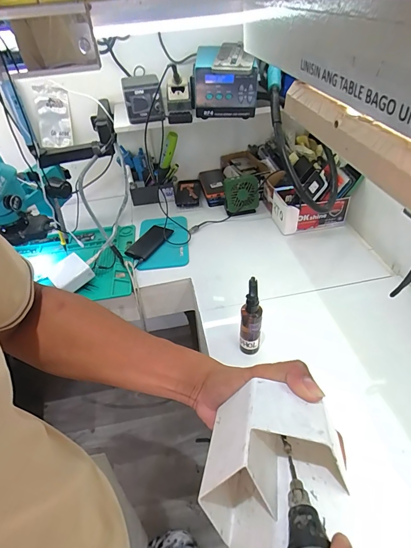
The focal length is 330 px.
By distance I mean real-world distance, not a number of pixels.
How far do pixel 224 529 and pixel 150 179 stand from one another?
0.903 meters

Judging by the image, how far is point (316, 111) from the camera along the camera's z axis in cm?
39.5

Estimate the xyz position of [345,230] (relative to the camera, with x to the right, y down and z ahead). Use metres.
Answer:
(0.382, -0.119, 0.886)

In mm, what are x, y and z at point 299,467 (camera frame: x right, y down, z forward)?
(78, 160, 269)

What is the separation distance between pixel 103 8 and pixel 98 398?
4.443ft

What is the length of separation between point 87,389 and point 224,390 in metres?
1.398

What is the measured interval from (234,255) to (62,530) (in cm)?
67.9

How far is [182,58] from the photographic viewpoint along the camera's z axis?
0.858 metres

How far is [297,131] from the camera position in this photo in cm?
95.8

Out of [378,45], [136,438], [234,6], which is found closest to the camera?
[378,45]

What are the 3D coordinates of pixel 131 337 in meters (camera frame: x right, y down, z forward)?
(-0.083, 0.071, 0.368)

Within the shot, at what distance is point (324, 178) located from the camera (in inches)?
31.75

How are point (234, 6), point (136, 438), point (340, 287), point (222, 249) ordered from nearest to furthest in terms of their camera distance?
point (234, 6), point (340, 287), point (222, 249), point (136, 438)

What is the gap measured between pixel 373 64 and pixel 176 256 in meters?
0.612

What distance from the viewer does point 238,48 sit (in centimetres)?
70.4

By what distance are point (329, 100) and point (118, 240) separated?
68.8 centimetres

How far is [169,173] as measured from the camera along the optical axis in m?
1.006

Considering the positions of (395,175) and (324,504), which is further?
(395,175)

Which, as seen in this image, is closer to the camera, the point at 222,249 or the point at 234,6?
the point at 234,6

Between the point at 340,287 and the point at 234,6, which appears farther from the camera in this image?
the point at 340,287

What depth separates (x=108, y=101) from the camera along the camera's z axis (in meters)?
0.850

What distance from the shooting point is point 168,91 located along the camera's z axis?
0.755 meters

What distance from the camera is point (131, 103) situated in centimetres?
74.8
